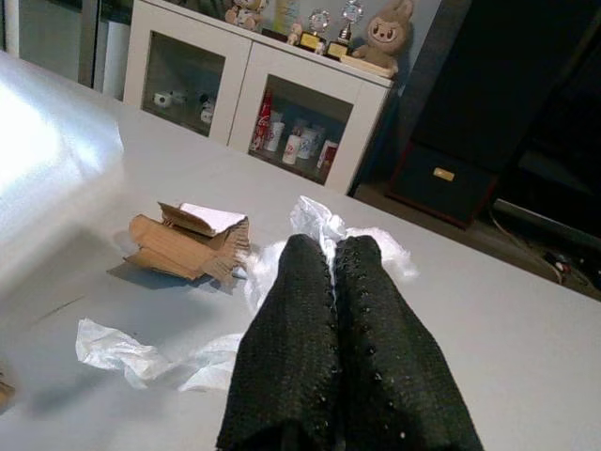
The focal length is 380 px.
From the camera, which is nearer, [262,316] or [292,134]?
[262,316]

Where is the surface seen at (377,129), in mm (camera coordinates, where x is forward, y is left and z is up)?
(1003, -206, 246)

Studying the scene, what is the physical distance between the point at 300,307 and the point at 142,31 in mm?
1188

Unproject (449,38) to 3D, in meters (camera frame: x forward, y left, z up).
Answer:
(0.931, -0.372, 0.453)

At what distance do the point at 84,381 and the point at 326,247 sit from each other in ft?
0.561

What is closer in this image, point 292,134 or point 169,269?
point 169,269

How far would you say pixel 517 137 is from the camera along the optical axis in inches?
34.26

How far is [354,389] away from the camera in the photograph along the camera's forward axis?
6.0 cm

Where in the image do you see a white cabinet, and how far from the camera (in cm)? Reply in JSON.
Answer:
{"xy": [254, 104], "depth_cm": 100.9}

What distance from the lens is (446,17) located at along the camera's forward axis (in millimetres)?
998

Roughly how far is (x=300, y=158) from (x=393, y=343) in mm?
1046

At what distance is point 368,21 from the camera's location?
1.135 m

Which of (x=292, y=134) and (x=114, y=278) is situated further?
(x=292, y=134)

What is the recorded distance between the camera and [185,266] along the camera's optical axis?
0.295 metres

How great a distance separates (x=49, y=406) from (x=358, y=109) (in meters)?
0.878

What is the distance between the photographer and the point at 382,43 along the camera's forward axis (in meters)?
1.101

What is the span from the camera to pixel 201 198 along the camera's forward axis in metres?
0.429

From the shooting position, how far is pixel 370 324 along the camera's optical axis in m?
0.064
